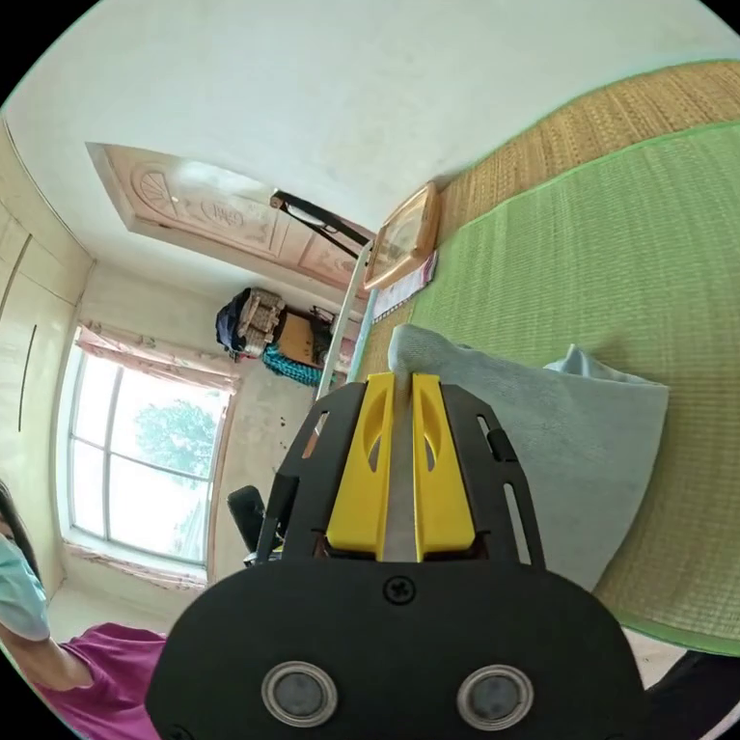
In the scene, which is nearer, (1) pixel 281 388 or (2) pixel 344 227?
(2) pixel 344 227

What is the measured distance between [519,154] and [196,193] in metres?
1.828

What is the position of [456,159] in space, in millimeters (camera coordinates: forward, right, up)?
(794, 294, 780)

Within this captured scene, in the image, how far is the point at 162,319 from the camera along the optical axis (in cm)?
275.2

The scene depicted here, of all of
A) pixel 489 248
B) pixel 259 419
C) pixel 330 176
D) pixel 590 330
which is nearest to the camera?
pixel 590 330

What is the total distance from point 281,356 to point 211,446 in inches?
65.82

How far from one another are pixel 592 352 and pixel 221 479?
3838 millimetres

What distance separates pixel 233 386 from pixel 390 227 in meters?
2.746

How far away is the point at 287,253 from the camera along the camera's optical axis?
2.008 meters

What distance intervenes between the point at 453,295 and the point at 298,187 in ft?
3.276

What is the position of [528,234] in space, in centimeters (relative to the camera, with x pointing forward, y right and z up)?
(51.5, 35.6, 31.9)

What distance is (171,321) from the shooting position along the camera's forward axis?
279.8cm

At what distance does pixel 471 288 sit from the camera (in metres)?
0.661

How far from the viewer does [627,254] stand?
0.298 m

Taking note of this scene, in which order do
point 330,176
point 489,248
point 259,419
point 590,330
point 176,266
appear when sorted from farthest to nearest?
point 259,419 > point 176,266 > point 330,176 > point 489,248 > point 590,330

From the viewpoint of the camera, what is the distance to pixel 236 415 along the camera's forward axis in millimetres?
3142

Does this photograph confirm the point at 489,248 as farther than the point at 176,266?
No

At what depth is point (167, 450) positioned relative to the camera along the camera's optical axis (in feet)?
9.676

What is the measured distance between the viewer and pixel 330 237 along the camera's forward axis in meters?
1.491

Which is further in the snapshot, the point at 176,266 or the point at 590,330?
the point at 176,266

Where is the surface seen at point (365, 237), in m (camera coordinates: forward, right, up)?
(1.398, -0.039, 0.724)

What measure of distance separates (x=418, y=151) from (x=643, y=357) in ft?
3.251

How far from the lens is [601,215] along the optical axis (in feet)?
1.141
